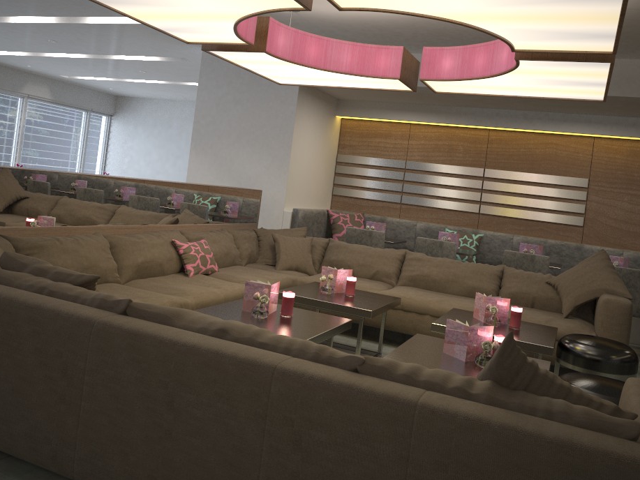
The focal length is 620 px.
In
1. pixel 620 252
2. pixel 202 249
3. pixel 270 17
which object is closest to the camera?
pixel 270 17

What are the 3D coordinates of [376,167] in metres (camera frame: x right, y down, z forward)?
(0.68, -0.87, 7.35)

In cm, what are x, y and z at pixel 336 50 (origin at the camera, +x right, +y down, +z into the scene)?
(11, -129, 410)

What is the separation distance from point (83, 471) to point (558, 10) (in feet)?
7.61

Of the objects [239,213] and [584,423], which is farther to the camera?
[239,213]

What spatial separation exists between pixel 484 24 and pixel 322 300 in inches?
76.2

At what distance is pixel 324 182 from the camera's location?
7316mm

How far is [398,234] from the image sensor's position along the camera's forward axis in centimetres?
709

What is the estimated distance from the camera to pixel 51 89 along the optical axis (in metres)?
11.3

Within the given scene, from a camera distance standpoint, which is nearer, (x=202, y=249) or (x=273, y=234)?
(x=202, y=249)

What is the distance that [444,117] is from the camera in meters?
6.82

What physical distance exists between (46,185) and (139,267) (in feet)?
2.41

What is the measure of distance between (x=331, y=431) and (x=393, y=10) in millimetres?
1790

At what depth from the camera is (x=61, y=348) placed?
194cm

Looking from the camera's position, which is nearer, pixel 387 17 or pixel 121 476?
pixel 121 476

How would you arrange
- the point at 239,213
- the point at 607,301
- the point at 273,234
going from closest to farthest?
1. the point at 607,301
2. the point at 273,234
3. the point at 239,213

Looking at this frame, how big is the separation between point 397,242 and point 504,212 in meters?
1.40

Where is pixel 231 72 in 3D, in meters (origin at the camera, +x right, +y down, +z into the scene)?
(-0.97, -1.83, 6.61)

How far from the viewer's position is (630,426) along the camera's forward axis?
1465 millimetres

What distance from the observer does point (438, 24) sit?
15.6 feet

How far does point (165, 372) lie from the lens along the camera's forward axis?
1794 millimetres

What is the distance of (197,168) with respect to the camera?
6.80 m

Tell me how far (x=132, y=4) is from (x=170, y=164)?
9.64 m
